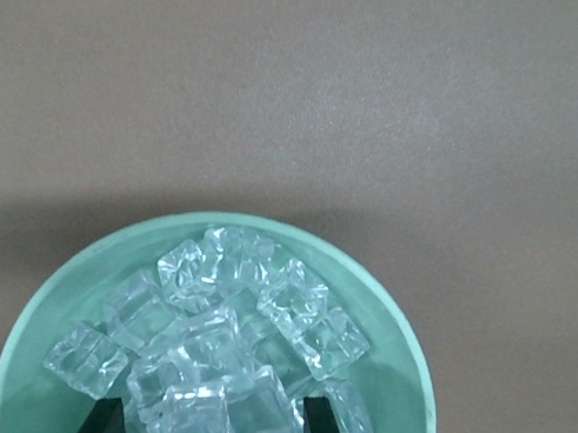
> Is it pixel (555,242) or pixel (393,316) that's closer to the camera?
Pixel (393,316) is nearer the lens.
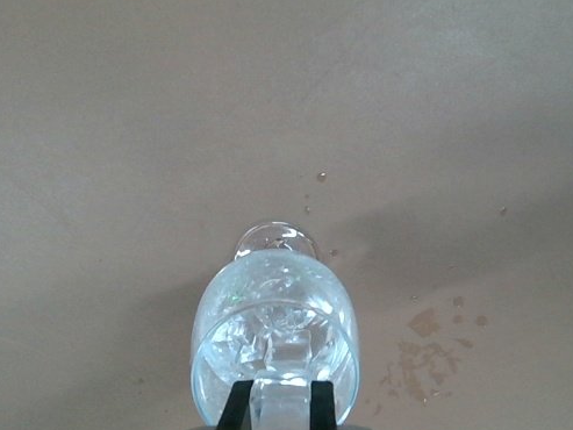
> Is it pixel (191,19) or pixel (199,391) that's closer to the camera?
Pixel (199,391) is nearer the lens.
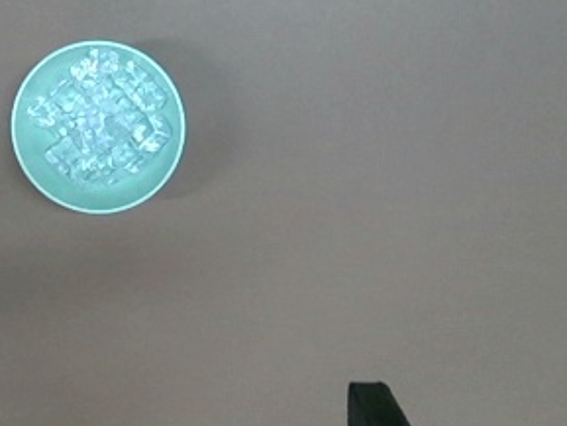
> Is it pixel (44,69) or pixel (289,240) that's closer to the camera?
Pixel (44,69) is nearer the lens.
